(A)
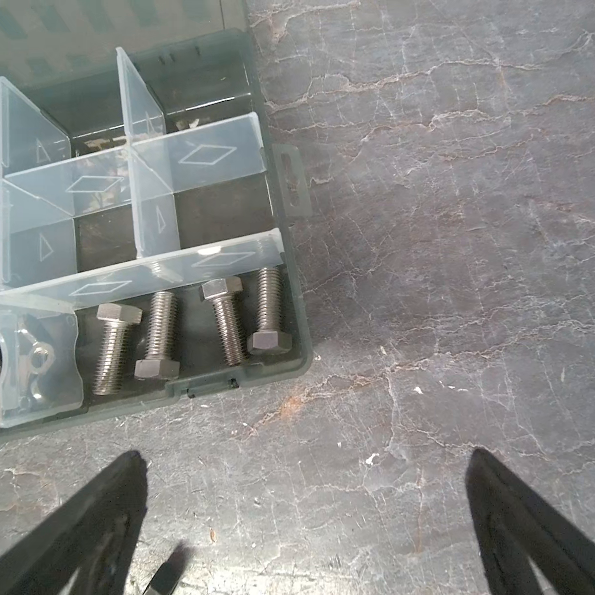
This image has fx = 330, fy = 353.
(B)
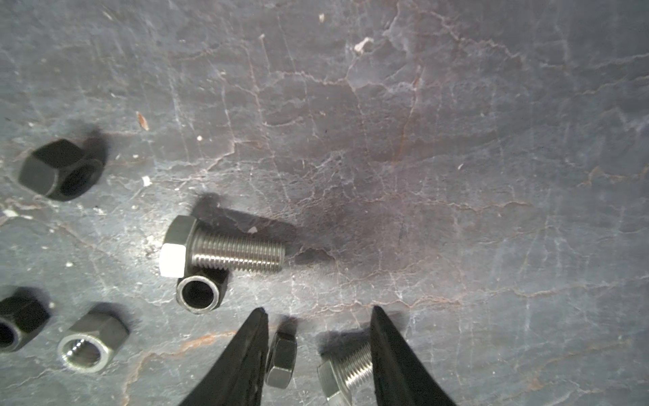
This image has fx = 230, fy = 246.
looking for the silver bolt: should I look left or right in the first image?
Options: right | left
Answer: left
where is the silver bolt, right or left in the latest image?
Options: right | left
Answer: left
